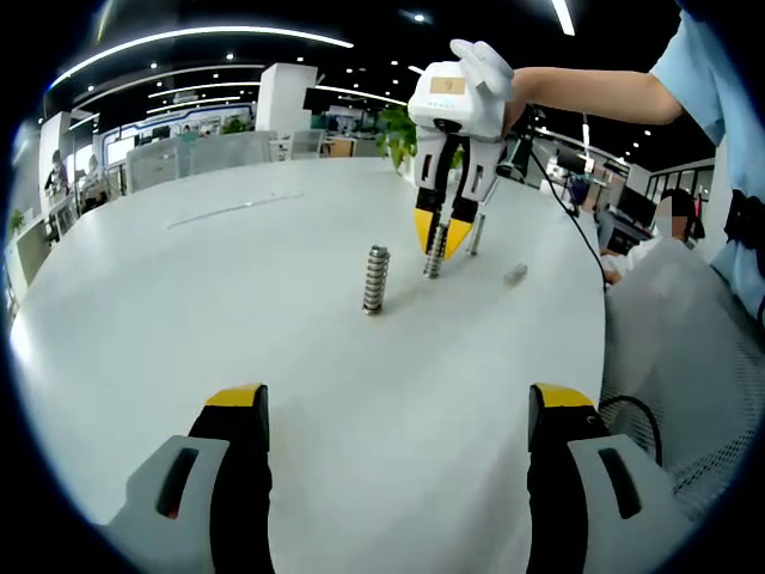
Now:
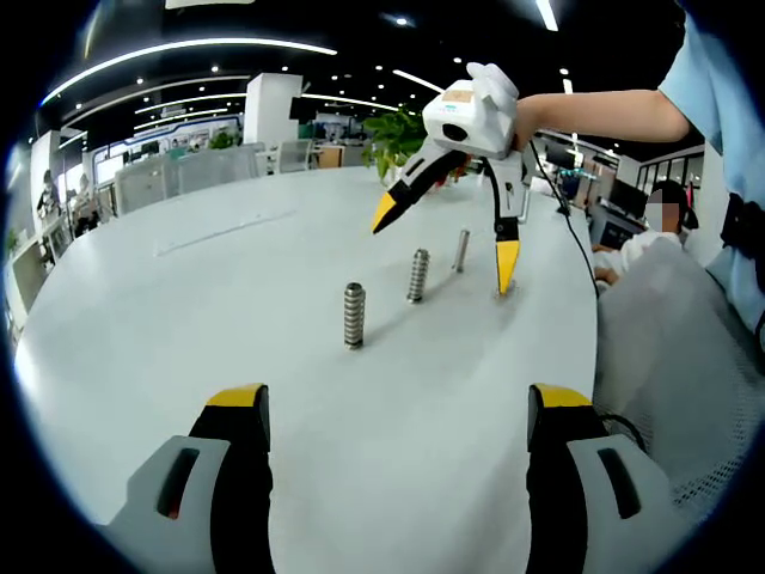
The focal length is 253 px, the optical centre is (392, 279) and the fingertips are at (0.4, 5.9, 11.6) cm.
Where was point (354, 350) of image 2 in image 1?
[372, 317]
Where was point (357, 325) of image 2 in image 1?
[379, 289]
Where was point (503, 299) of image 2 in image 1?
[515, 284]
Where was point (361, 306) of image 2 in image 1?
[384, 269]
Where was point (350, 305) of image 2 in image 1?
[374, 266]
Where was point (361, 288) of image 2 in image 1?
[386, 251]
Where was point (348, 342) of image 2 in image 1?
[367, 307]
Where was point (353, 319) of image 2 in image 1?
[375, 282]
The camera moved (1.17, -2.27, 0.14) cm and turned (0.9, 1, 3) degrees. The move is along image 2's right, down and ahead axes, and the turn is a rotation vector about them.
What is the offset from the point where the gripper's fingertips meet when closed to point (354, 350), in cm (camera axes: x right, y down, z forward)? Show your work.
In image 1: (372, 317)
Lens distortion: too large to triangulate
Estimated depth ≈ 20.4 cm
Right of the camera ≈ -3.2 cm
Down from the camera ≈ 6.0 cm
Offset = (right, down, depth) − fingertips = (-3.2, 6.0, 20.4) − (0.4, 5.9, 11.6) = (-3.6, 0.1, 8.8) cm
Between the fingers? no
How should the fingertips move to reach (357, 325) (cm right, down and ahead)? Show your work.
In image 1: (379, 289)
Lens distortion: small
Without the rotation = (379, 289) rotated by (-0.9, -1, -3) degrees = (375, 294)
Disparity in y = 294 − 325 = -31 px
Pixels from centre = 294 − 279 = 15 px
Depth = (focal length × move down − pixels from centre × move ahead) ÷ disparity = (253 × (-2.27) − 15 × 0.14) ÷ (-31) = (-574.31 − 2.1) ÷ (-31) = -576.41 ÷ (-31) = 18.6 cm
Right of the camera = (x − centre x) × depth ÷ focal length = (357 − 392) × 18.6 ÷ 253 = -2.6 cm
Down from the camera = (y − centre y) × depth ÷ focal length = (325 − 279) × 18.6 ÷ 253 = 3.4 cm
Offset = (right, down, depth) − fingertips = (-2.6, 3.4, 18.6) − (0.4, 5.9, 11.6) = (-3.0, -2.5, 7.0) cm
Between the fingers? no
